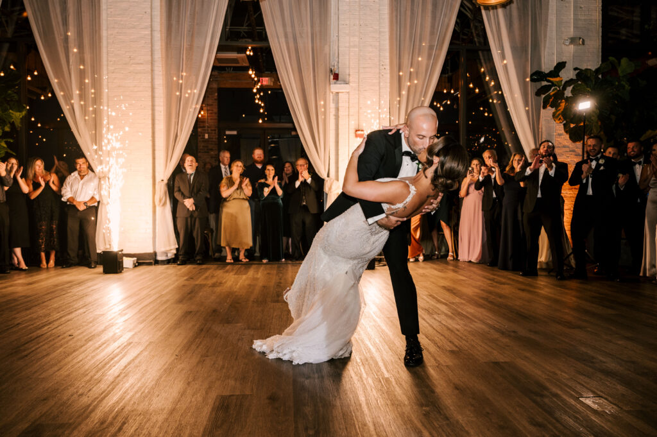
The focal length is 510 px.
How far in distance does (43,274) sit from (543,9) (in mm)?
7707

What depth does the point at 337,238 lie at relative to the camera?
2740 millimetres

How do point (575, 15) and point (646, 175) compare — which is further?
point (575, 15)

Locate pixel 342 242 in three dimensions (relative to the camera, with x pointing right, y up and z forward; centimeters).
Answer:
(7, -13, 273)

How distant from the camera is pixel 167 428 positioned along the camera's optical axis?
6.40 feet

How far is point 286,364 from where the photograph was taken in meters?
2.78

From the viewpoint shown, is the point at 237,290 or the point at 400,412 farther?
the point at 237,290

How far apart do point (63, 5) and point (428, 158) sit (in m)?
6.84

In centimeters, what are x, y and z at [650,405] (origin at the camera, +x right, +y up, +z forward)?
(136, -79, 217)

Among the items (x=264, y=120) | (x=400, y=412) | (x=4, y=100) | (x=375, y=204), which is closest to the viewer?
(x=400, y=412)

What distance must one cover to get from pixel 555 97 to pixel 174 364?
248 inches

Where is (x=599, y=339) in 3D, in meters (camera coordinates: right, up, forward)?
(1.70, -0.76, 3.23)

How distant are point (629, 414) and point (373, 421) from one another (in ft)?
3.40

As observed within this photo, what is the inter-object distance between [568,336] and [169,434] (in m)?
2.55

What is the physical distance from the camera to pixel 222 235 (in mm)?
7273

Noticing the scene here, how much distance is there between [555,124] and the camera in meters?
7.71

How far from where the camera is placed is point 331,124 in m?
7.48

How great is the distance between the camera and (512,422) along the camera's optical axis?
2008 millimetres

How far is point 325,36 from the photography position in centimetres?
730

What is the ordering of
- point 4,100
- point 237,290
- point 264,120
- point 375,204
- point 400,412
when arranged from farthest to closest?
1. point 264,120
2. point 4,100
3. point 237,290
4. point 375,204
5. point 400,412

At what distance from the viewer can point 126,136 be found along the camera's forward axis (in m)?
7.20

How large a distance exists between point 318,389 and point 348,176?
1.03m

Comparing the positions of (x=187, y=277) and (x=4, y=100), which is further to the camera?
(x=4, y=100)
